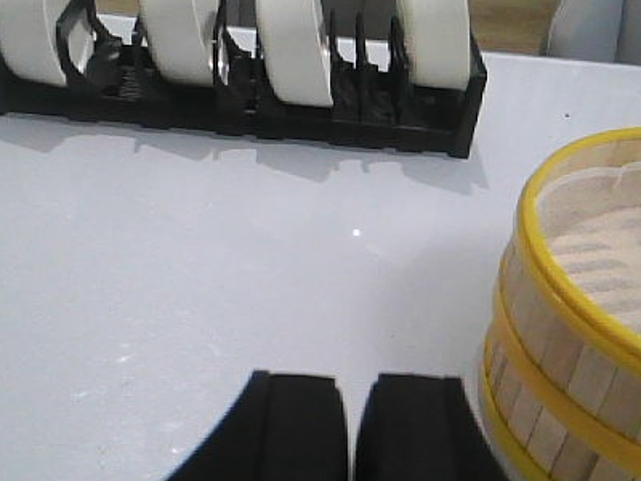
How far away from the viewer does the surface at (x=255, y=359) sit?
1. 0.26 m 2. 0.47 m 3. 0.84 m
2

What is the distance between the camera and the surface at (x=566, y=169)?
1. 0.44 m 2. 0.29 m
1

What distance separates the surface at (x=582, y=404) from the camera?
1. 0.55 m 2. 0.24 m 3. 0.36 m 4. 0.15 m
3

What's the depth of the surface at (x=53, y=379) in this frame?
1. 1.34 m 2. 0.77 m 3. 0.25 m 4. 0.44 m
4

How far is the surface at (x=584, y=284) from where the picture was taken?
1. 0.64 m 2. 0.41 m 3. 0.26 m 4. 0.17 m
2

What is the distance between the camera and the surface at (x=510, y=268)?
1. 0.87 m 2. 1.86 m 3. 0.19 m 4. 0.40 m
4

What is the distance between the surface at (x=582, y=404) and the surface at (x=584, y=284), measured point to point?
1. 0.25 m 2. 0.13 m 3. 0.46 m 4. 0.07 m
4

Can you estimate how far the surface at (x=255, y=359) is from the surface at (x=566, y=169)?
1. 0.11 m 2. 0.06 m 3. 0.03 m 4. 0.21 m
4

